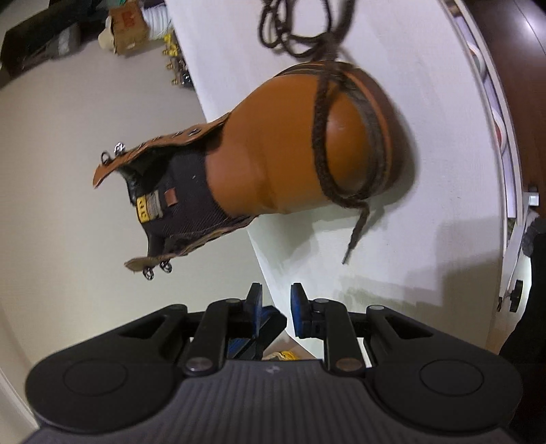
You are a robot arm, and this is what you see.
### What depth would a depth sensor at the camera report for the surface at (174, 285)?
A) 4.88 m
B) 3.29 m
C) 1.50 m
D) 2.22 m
C

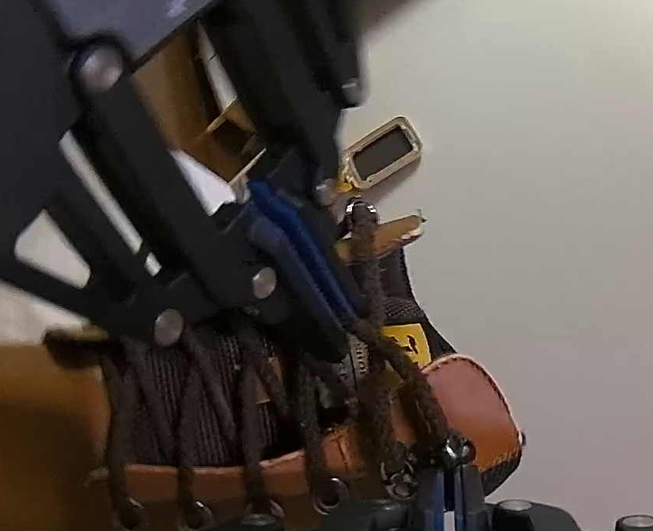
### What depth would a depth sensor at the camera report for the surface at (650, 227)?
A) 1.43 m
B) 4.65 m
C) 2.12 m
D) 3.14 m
A

